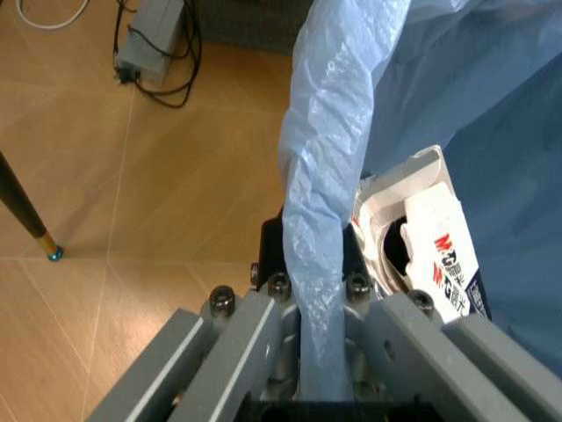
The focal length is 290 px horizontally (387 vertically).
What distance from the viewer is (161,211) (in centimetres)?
81.1

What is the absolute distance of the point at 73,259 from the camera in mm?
731

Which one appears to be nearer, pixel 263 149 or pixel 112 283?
pixel 112 283

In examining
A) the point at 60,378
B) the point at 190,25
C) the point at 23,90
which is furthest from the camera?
the point at 190,25

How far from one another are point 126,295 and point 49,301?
17.4 centimetres

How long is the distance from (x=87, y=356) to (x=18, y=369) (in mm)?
136

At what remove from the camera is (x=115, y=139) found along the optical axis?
846mm

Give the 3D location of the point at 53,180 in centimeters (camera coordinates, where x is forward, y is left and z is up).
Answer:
(77.8, 62.8, 6.6)

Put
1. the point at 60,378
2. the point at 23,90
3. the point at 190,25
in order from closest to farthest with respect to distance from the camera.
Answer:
1. the point at 60,378
2. the point at 23,90
3. the point at 190,25

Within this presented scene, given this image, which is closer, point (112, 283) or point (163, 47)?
point (112, 283)

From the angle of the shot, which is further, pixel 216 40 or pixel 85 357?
pixel 216 40

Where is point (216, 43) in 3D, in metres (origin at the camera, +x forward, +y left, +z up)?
(1.020, 0.232, 0.454)

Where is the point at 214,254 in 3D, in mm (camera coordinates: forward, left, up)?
(804, 186, -88)

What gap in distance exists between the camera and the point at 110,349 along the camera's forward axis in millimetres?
690

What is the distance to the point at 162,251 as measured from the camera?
0.780 meters

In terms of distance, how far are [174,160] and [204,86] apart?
0.748 feet

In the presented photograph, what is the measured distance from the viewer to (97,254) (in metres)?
0.746

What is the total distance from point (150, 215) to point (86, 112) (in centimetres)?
32.2

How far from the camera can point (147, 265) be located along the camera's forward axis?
762 mm

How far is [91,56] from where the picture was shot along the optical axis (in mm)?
910

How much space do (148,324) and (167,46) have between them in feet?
2.121

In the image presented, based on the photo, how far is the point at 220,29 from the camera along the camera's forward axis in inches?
39.17

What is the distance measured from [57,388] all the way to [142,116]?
0.580 metres
